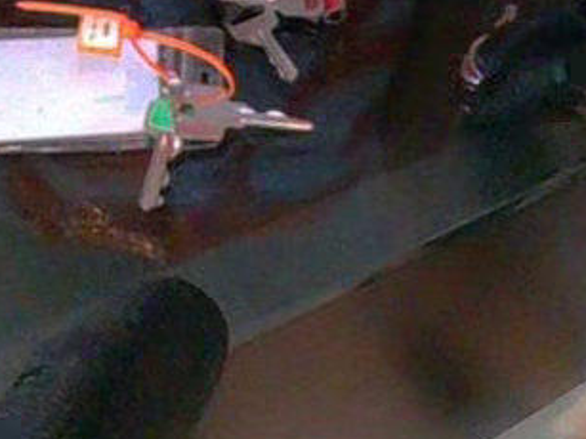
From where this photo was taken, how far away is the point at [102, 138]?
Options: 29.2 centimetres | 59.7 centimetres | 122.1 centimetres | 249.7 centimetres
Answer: 29.2 centimetres
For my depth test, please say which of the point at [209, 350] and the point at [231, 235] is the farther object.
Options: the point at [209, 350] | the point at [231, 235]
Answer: the point at [231, 235]
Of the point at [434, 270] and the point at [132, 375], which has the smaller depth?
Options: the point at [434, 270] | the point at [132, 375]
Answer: the point at [132, 375]
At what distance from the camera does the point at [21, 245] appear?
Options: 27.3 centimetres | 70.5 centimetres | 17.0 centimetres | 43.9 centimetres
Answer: 27.3 centimetres
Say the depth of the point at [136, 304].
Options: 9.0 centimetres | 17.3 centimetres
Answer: 9.0 centimetres
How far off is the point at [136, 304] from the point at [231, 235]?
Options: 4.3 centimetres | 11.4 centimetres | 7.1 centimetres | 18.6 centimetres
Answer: 18.6 centimetres
